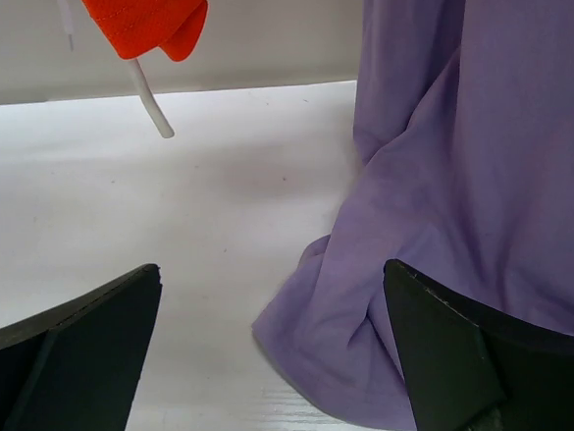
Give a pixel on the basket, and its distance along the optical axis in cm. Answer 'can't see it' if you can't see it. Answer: can't see it
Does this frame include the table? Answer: yes
